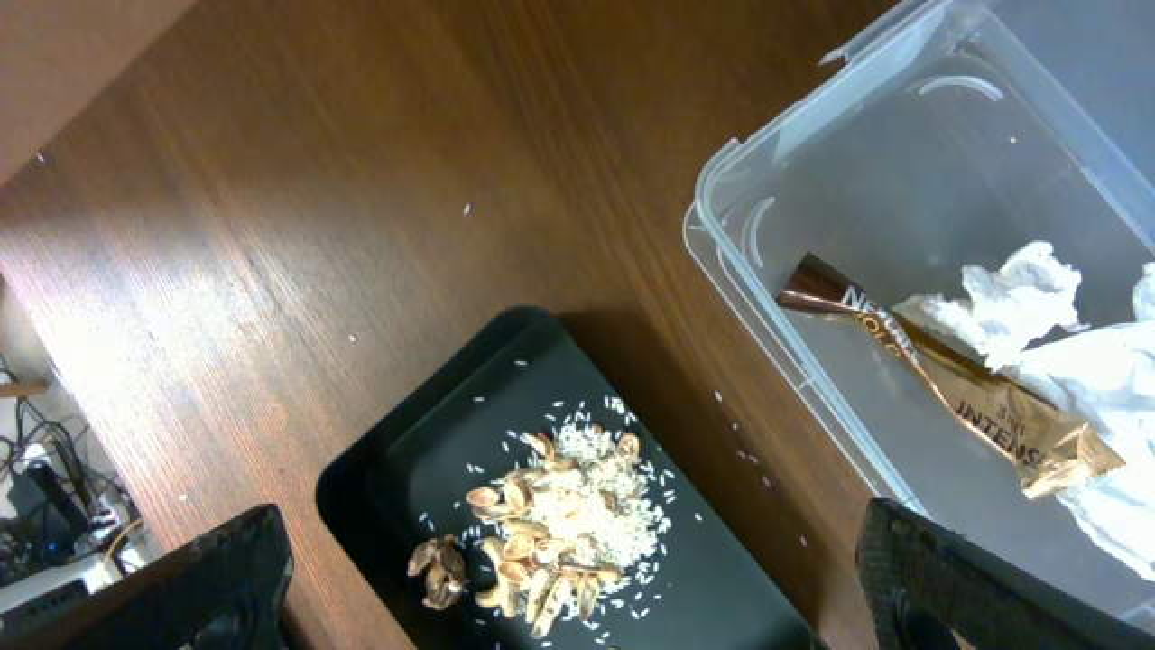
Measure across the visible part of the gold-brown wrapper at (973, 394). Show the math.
Physical size ≈ 16.1 cm
Edges: (803, 262), (1084, 480)
Size in the image = √((1084 - 803)² + (480 - 262)²) = 356 px
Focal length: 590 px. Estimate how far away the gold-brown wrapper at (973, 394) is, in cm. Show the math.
Depth = focal length × physical size / size in the image = 590 × 16.1 / 356 = 26.7 cm
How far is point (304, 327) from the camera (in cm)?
38.0
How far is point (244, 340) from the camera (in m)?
0.389
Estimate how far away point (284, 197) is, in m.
0.379
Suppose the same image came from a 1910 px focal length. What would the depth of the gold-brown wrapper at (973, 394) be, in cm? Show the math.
Depth = focal length × physical size / size in the image = 1910 × 16.1 / 356 = 86.4 cm
